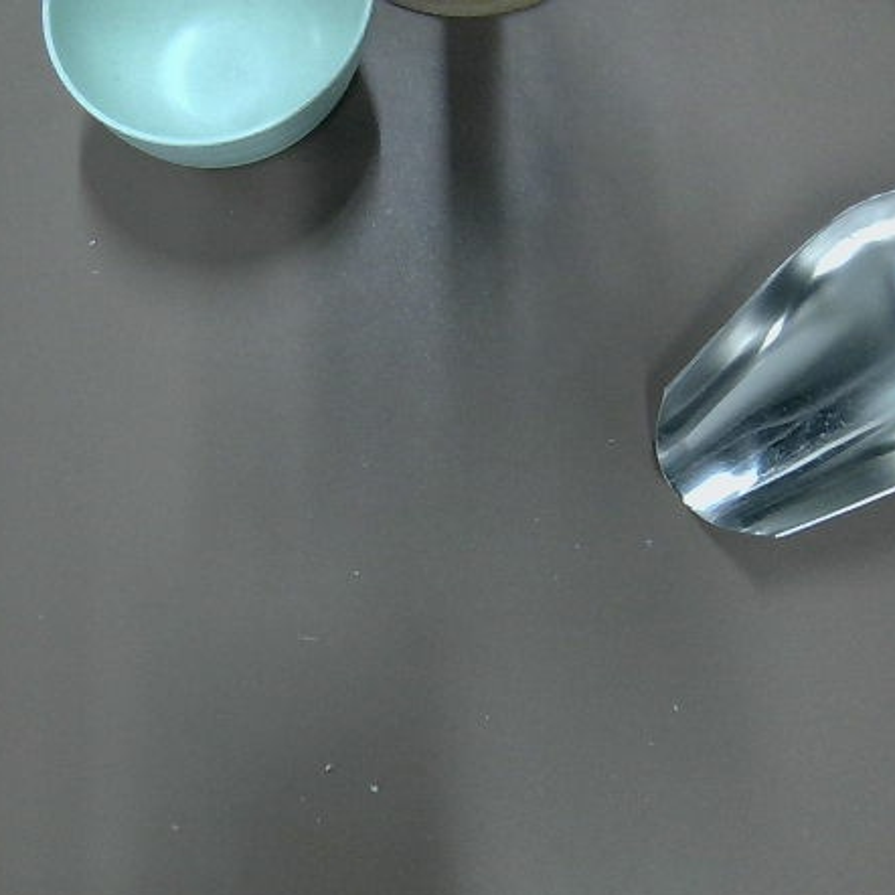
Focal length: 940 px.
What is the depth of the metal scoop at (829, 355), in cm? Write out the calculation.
True size ≈ 9.3 cm
Opposite edges: (788, 258), (888, 493)
Apparent size = √((888 - 788)² + (493 - 258)²) = 255 px
Distance from the camera = focal length × true size / apparent size = 940 × 9.3 / 255 = 34.3 cm
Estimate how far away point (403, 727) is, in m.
0.362
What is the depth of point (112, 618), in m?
0.384
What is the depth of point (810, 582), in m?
0.355
